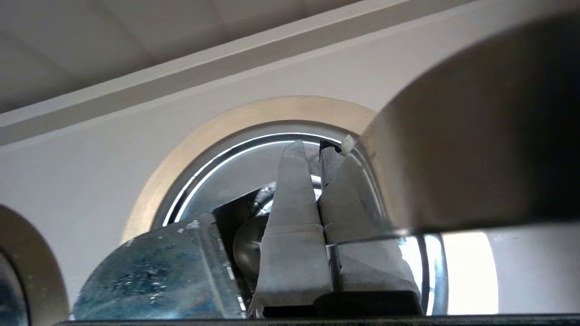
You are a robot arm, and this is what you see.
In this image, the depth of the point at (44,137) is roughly 30.3 cm.
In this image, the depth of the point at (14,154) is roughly 30.4 cm.
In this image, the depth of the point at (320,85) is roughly 27.6 cm.
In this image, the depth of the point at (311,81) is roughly 27.8 cm.
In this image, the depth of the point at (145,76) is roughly 27.5 cm.
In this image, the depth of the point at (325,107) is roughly 26.1 cm.
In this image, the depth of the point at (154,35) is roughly 26.8 cm.
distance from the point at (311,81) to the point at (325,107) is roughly 3.4 cm
